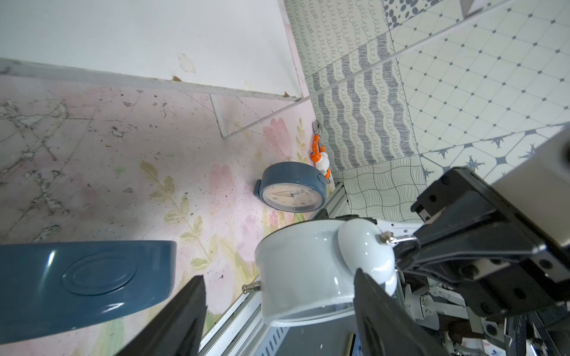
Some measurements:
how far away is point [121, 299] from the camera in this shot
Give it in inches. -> Approximately 4.4 in.
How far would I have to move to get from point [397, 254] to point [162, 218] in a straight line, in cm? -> Approximately 25.7 cm.
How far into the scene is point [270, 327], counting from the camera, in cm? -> Approximately 35.3 cm.
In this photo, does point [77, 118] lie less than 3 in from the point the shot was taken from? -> Nope.
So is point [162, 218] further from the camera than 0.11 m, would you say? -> Yep.
